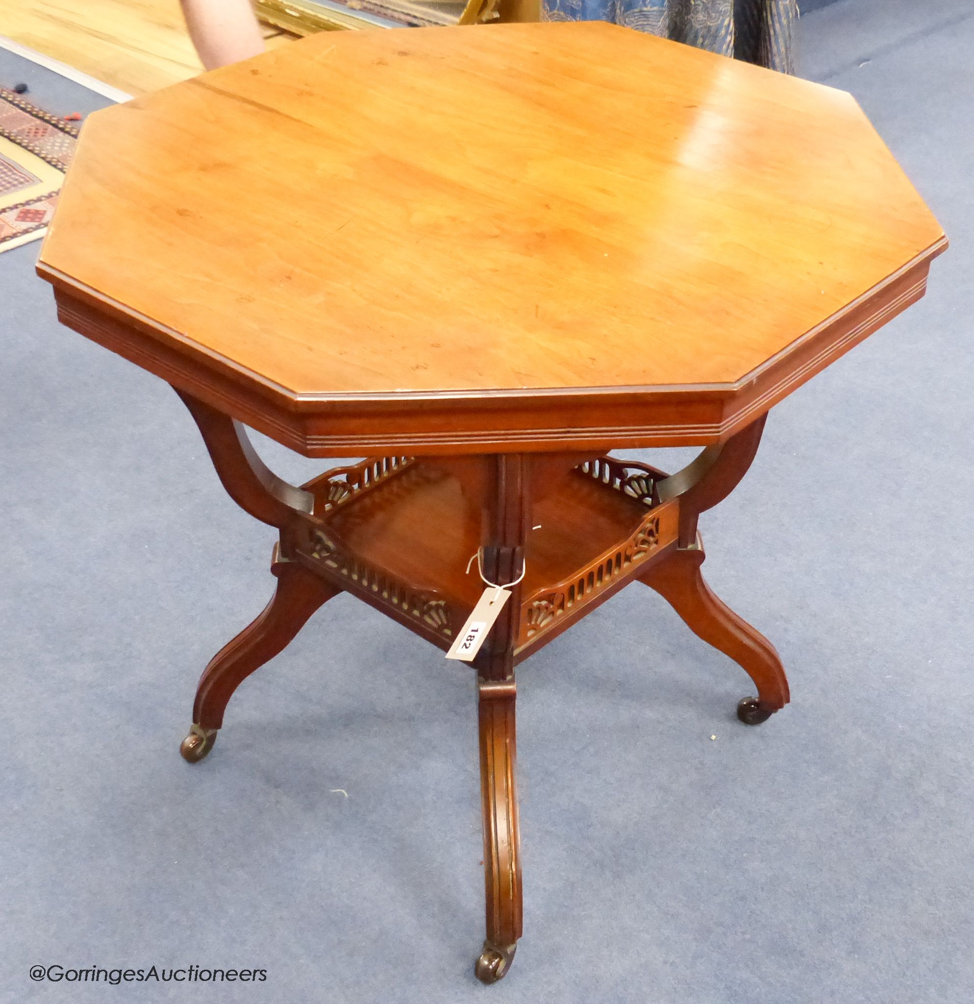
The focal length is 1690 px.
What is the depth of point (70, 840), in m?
1.79
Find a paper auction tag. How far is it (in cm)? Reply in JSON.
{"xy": [479, 623], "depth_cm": 153.3}
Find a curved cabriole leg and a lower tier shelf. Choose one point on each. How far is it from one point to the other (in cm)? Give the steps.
Curved cabriole leg: at (692, 583), depth ≈ 179.2 cm
Lower tier shelf: at (442, 532), depth ≈ 173.5 cm
Offset across the image ≈ 27.0 cm
Depth offset = 179.2 - 173.5 = 5.7 cm
Total distance = sqrt(offset across the image^2 + depth offset^2) = sqrt(27.0^2 + 5.7^2) = 27.6 cm
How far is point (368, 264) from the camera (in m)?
1.45
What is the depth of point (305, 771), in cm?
187.5
